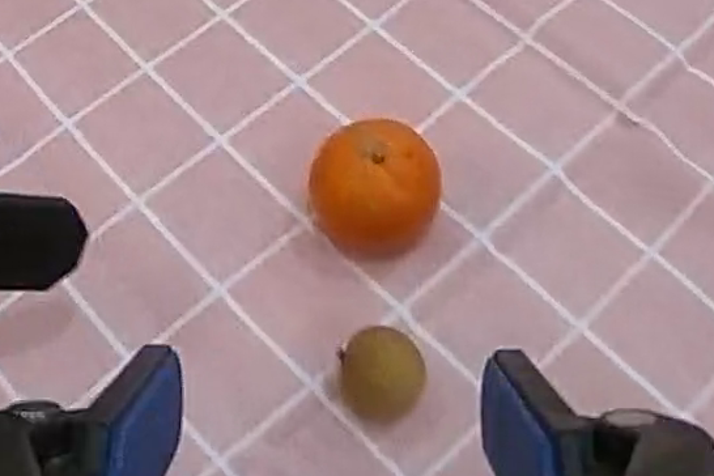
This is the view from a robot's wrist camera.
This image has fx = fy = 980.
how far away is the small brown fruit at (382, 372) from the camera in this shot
28.7 centimeters.

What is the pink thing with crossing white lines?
It looks like a checked cloth covering the surface.

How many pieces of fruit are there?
Two pieces

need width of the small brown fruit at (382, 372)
2.8 centimeters.

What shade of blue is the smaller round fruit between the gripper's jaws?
It isn't blue; it's yellowish brown.

